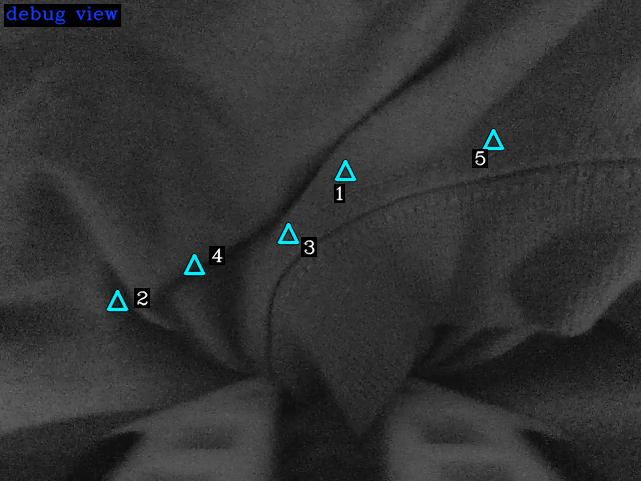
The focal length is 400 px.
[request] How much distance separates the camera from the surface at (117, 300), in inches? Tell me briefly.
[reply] The surface at (117, 300) sits 4.3 inches from the camera.
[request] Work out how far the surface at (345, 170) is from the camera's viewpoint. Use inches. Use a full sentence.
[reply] The surface at (345, 170) appears at a camera distance of 3.3 inches.
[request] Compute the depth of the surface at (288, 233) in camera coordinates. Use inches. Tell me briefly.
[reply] The depth of the surface at (288, 233) is 3.4 inches.
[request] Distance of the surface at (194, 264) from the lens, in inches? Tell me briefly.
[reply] The surface at (194, 264) is at a depth of 3.9 inches.
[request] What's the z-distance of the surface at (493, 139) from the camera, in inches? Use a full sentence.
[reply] The image puts the surface at (493, 139) at a depth of 3.1 inches.
